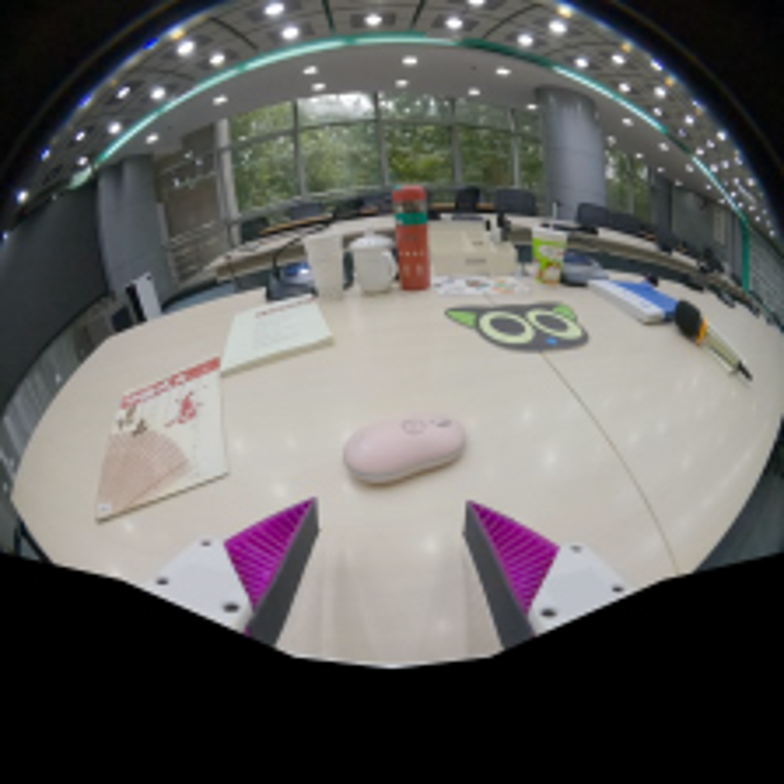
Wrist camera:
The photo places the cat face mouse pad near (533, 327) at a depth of 0.446 m.
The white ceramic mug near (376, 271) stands 0.092 m high.
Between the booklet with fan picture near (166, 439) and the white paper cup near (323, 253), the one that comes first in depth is the booklet with fan picture.
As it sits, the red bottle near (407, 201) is 0.202 m tall.
